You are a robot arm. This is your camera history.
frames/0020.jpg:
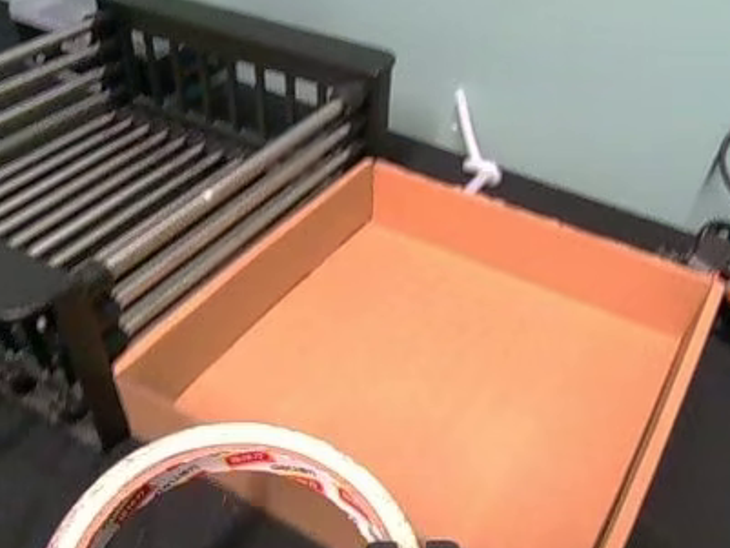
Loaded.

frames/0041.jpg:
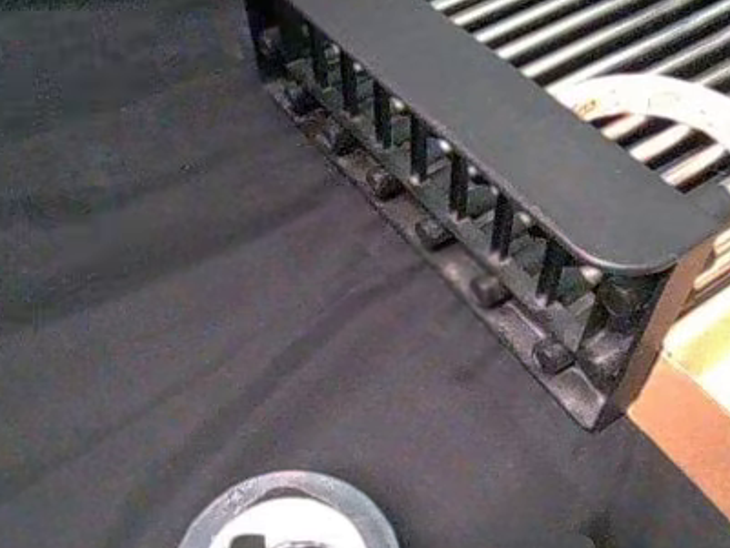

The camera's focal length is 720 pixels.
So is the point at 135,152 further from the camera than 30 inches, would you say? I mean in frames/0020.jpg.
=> no
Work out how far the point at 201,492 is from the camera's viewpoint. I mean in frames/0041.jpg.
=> about 8.4 inches
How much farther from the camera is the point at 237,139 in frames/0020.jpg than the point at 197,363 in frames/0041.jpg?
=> 9.2 inches
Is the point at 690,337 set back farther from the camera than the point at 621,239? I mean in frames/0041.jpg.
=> yes
